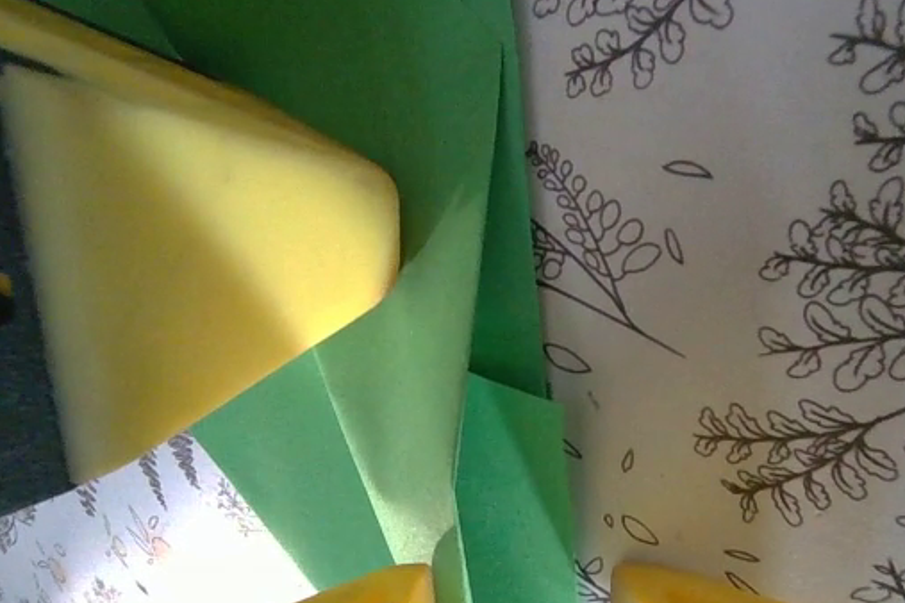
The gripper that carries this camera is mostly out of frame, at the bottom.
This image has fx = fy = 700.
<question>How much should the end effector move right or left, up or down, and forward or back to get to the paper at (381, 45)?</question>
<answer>left: 0.017 m, up: 0.067 m and forward: 0.019 m</answer>
